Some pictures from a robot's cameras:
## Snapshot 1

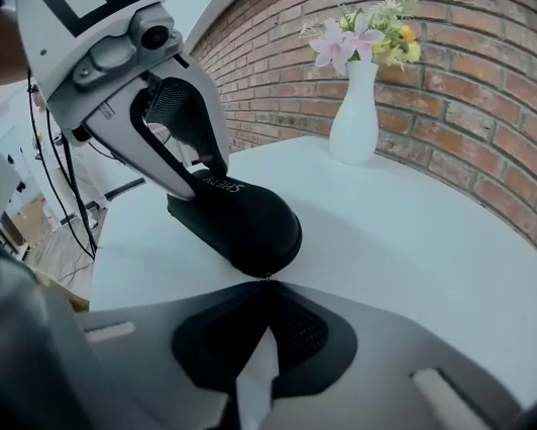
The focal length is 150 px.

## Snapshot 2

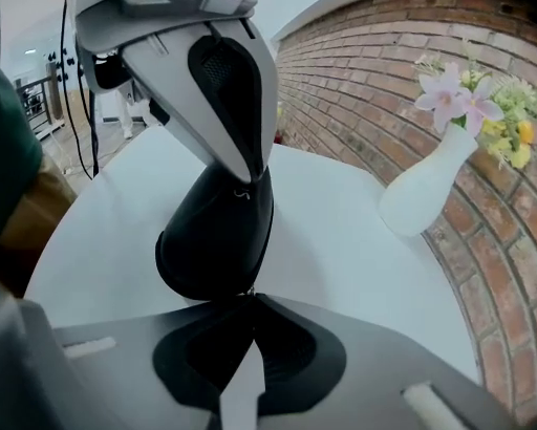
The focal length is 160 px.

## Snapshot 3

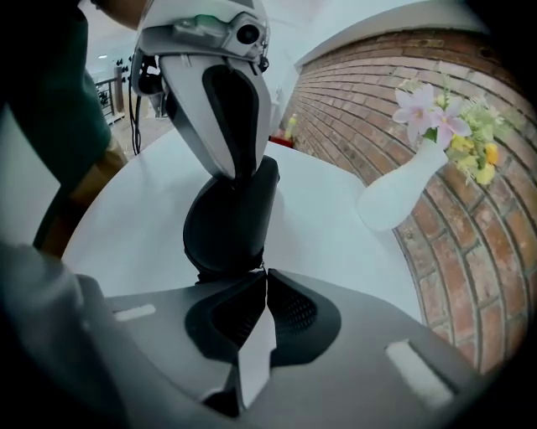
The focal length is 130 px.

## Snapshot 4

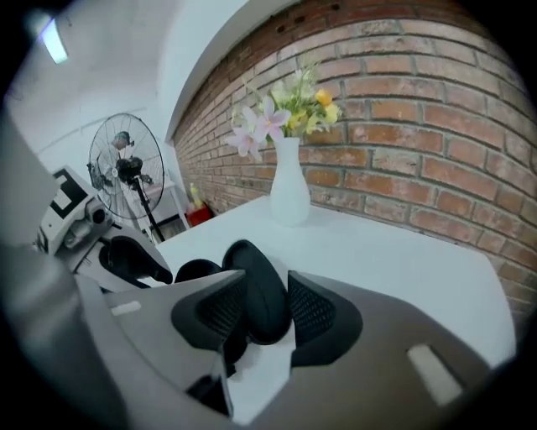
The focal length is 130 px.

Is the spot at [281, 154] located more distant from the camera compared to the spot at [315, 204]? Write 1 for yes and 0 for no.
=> 0
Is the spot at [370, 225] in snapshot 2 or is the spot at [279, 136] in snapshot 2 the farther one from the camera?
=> Probably the spot at [279, 136] in snapshot 2.
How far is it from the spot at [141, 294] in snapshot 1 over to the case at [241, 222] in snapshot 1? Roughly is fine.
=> That's roughly 118mm.
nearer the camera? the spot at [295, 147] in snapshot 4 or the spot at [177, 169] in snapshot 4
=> The spot at [295, 147] in snapshot 4 is closest.
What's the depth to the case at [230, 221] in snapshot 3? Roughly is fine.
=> The depth is 94mm.
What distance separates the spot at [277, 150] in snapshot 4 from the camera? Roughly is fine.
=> About 265mm from the camera.
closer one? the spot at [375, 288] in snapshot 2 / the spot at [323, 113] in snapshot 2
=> The spot at [375, 288] in snapshot 2 sits closer.
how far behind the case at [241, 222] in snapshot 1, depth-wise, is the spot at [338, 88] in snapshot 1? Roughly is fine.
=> That's about 227mm.
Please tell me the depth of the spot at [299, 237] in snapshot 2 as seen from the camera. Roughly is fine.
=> It's 173mm away.
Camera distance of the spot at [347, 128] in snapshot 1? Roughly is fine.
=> Somewhere near 253mm.
